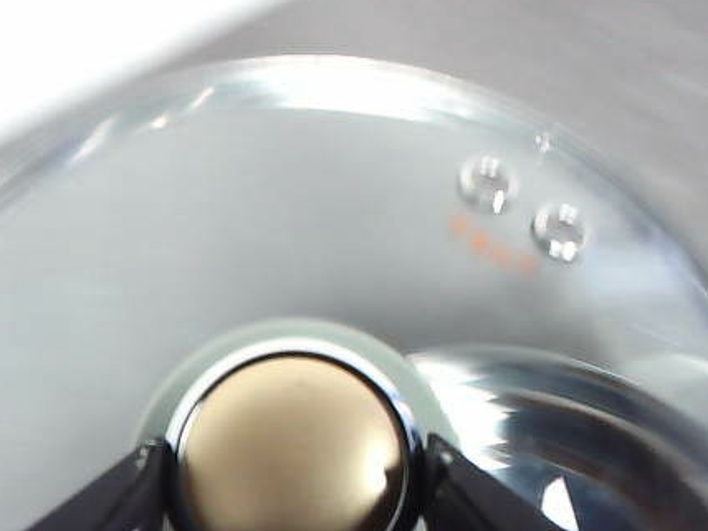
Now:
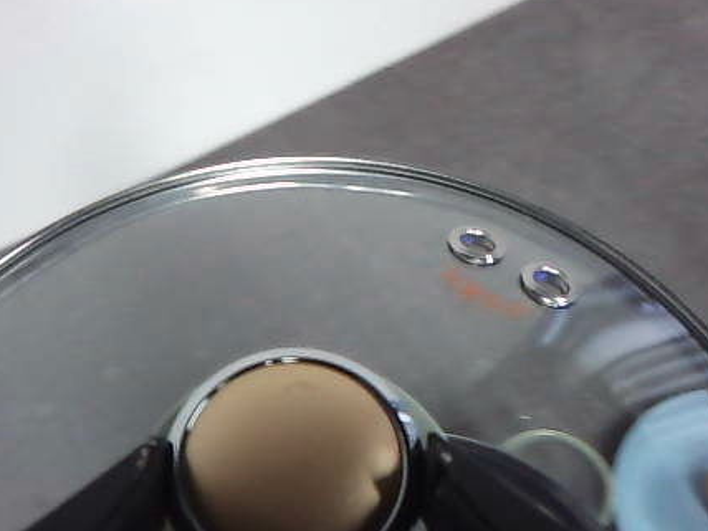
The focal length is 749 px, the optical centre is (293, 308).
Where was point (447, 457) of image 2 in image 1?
on the gripper
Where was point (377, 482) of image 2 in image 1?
moved
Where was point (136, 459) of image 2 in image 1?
on the gripper
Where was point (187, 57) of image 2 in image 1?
out of view
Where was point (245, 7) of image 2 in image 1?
out of view
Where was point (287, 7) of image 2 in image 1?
out of view
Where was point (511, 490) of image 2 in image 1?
on the gripper
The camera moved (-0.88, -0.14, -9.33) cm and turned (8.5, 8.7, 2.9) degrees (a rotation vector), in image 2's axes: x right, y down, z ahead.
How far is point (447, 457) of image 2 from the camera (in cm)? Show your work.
In image 1: it moves with the camera, so can't triangulate
Depth by eye: about 11.8 cm
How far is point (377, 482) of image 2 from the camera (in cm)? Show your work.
In image 1: it moved, so can't triangulate
Depth by eye: about 11.5 cm
